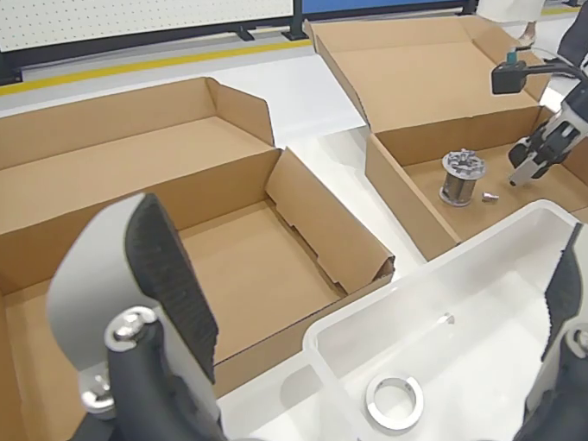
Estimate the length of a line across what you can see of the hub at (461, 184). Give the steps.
Physical size ≈ 7.2 cm
Edge pixels: (460, 206), (465, 150)
Size in the image = √((465 − 460)² + (206 − 150)²) = 56 px
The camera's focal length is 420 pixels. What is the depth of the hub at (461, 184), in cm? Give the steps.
Distance from the camera = focal length × physical size ÷ size in the image = 420 × 7.2 ÷ 56 = 54.0 cm
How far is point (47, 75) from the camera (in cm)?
182.4
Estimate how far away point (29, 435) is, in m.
0.308
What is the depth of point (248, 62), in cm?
200.9
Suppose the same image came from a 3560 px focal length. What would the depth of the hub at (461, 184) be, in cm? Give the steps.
Distance from the camera = focal length × physical size ÷ size in the image = 3560 × 7.2 ÷ 56 = 457.7 cm
